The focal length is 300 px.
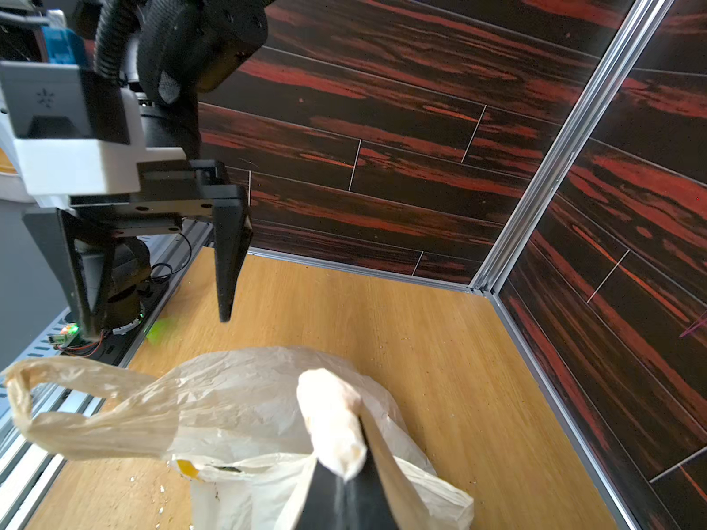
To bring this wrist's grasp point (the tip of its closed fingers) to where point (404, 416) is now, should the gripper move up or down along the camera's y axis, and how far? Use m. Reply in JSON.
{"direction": "down", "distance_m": 0.170}

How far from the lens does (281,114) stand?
1.975ft

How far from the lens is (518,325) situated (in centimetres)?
74.0

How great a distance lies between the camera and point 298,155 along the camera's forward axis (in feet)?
2.131

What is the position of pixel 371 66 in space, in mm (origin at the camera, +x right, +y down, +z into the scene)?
(33, -352, 565)

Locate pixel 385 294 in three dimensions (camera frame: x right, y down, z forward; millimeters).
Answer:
(72, 63, 692)

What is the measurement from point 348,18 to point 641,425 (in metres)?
0.761

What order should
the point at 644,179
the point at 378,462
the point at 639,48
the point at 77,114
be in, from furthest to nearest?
the point at 639,48, the point at 644,179, the point at 77,114, the point at 378,462

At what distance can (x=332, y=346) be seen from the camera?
0.541 metres

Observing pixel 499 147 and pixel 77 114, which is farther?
pixel 499 147

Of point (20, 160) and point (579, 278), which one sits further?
point (579, 278)

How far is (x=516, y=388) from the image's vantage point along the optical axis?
573 millimetres

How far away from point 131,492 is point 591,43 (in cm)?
94.5

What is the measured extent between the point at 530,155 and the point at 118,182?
2.499 ft

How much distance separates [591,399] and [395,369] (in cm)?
33.7

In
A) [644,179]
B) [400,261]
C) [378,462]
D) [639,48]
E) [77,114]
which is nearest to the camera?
[378,462]

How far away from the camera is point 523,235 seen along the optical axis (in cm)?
74.9

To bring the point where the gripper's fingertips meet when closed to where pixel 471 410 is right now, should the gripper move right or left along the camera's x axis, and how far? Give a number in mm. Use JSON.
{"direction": "right", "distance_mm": 200}

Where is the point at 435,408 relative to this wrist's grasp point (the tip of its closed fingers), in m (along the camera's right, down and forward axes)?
(0.137, 0.169, 0.400)

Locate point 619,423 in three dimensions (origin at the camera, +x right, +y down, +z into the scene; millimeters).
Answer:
(413, 231, 492)

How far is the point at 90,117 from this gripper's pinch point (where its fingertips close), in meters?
0.143

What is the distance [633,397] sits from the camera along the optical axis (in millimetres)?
476

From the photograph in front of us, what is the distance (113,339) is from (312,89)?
536mm

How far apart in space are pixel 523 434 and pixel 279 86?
72.3cm

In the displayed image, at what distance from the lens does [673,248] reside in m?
0.453

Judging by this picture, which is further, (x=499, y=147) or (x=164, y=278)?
(x=499, y=147)

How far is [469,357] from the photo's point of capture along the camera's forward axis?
606 millimetres
